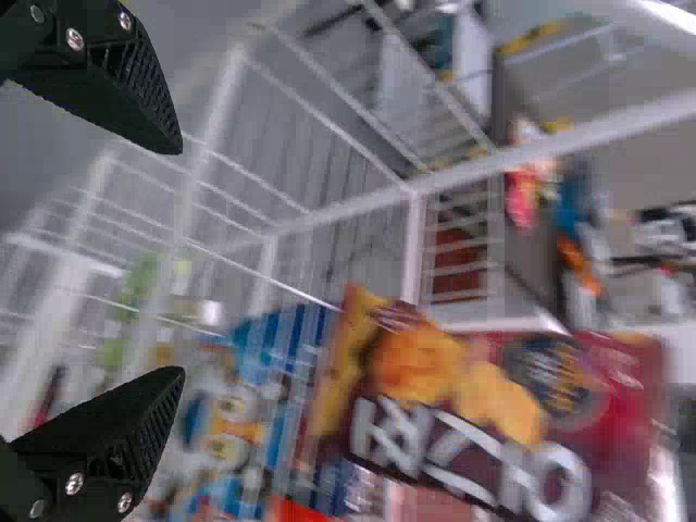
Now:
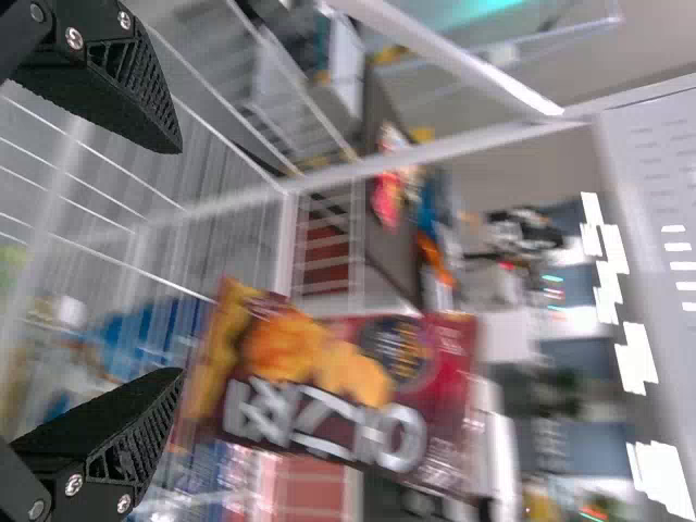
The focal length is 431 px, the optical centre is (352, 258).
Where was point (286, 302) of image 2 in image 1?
[416, 313]
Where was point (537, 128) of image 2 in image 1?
out of view
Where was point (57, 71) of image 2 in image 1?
on the gripper
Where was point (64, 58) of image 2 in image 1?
on the gripper
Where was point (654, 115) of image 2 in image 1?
out of view
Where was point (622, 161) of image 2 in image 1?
out of view
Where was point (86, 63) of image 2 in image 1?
on the gripper
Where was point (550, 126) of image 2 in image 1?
out of view
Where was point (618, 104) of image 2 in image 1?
out of view
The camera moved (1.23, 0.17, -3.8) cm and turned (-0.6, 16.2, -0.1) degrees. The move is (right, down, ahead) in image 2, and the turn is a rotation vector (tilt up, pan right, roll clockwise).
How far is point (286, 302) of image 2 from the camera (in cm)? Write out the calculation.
Same point in image 1: (416, 313)
Lens distortion: small
Without the rotation = (416, 313) rotated by (0.6, -16.2, 0.1) degrees = (293, 308)
Disparity in x = 293 - 286 = 7 px, too small to triangulate
Estimated depth ≈ 38.3 cm
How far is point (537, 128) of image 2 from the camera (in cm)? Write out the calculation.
Same point in image 1: out of view, so can't triangulate
Estimated depth ≈ 41.1 cm
